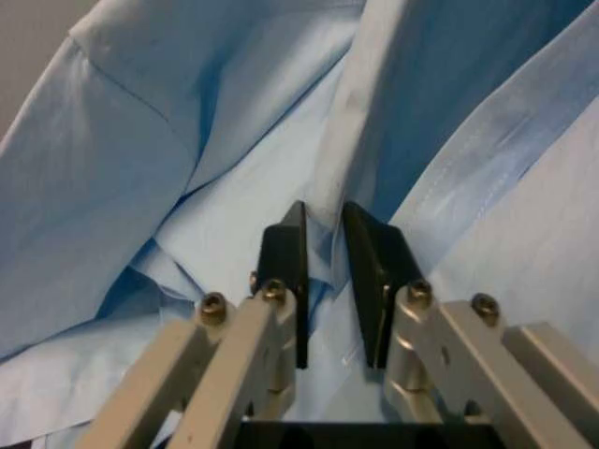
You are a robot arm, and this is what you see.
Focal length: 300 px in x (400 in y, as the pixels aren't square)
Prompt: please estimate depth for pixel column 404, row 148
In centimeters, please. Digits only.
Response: 17

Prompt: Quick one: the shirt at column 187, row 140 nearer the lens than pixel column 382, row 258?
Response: Nope.

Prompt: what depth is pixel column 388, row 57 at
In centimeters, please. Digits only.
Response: 14

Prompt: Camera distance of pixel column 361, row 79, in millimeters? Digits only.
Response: 139

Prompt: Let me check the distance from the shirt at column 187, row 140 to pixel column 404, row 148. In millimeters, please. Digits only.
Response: 134

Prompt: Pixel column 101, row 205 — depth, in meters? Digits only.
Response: 0.19

